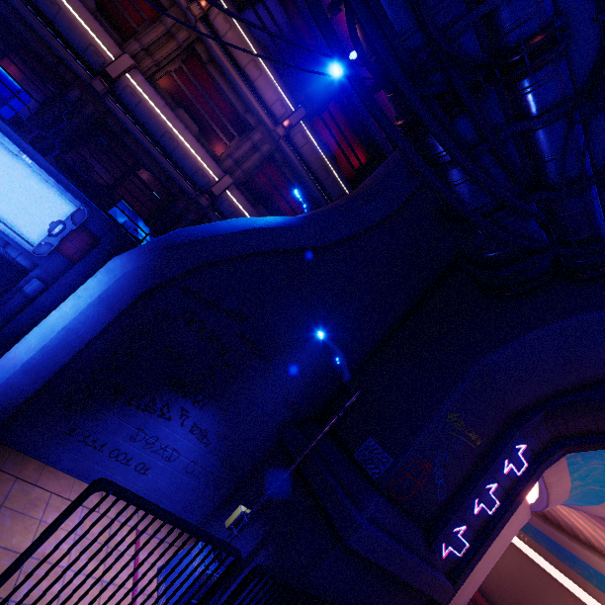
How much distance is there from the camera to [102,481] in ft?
11.6

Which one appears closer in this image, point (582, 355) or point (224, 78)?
point (582, 355)

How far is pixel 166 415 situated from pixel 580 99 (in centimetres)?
1001

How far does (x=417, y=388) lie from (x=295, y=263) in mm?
4496

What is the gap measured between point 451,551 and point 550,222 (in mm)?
8785

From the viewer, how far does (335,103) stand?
1614cm

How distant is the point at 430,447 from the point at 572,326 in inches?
163

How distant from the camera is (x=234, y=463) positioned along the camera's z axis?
873cm

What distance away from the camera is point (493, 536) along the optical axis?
8952mm

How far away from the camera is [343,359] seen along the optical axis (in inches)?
276

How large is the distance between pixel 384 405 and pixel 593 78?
24.5 ft

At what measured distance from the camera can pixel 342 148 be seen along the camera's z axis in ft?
54.9

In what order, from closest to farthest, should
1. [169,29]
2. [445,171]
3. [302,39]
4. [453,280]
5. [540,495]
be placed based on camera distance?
[445,171]
[453,280]
[169,29]
[540,495]
[302,39]

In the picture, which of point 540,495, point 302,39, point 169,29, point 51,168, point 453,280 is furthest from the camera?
point 302,39

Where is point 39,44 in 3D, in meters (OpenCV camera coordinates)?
(-9.26, -9.05, 11.17)

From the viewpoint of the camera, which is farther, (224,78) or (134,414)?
(224,78)

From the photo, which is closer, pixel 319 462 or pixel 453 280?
pixel 319 462

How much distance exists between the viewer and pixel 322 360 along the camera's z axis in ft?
30.3

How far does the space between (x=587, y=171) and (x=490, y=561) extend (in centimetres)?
1437

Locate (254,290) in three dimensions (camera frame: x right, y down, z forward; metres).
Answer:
(-1.21, -0.31, 7.95)

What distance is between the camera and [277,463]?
8.68 meters

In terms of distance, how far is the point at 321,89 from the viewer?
15386 mm

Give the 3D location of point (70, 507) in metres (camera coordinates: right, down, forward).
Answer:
(-2.51, 2.22, 3.41)
